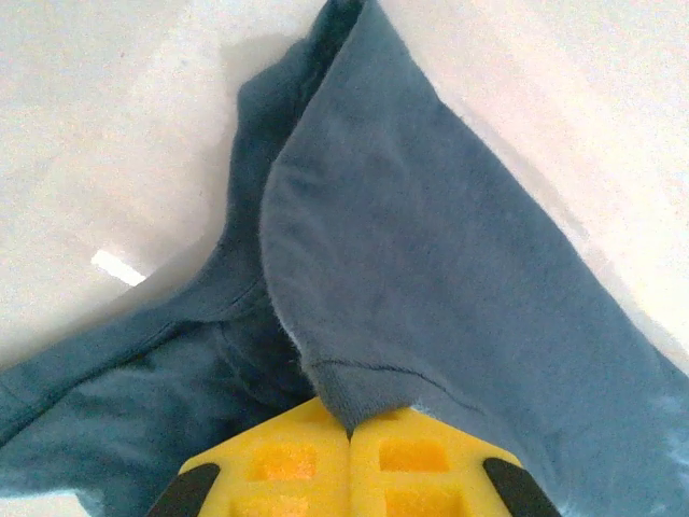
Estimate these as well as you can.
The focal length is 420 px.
From the viewpoint of this photo, the point at (640, 465) is 22.0 centimeters away.
From the viewpoint of this photo, the point at (68, 249) is 14.7 centimeters away.
The estimated depth of the point at (503, 35) from the camera is 14.3 centimeters.
From the viewpoint of this photo, the point at (201, 467) is 6.2 centimeters away.
Seen from the camera, the point at (508, 137) lies at a depth of 15.7 centimeters.
The range from the camera to the point at (501, 254) is 16.9 centimeters.
In the real scene, the point at (501, 254) and the point at (640, 465) are separated by 15.2 centimeters, point to point.
Along the camera's viewing axis, the point at (584, 501) is 21.7 centimeters out.
